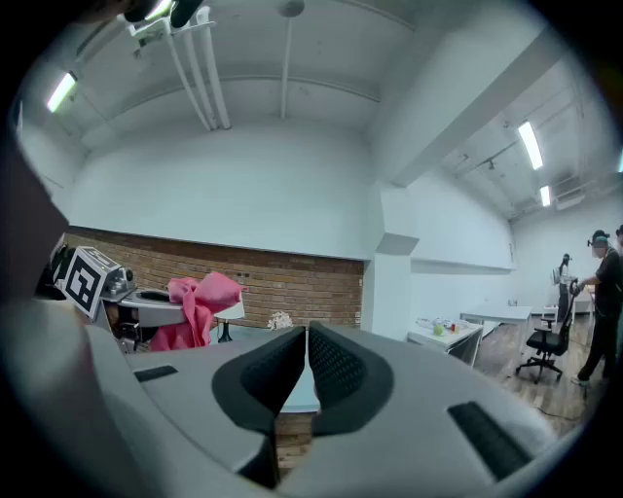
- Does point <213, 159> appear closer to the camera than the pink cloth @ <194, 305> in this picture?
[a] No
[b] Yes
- [a] No
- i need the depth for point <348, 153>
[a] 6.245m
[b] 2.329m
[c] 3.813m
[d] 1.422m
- [d] 1.422m
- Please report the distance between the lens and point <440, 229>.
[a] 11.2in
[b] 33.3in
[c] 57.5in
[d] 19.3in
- [c] 57.5in
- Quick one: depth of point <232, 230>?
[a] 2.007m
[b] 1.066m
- [b] 1.066m
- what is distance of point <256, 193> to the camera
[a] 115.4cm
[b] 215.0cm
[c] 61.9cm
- [a] 115.4cm
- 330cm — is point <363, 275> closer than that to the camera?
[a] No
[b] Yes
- [b] Yes
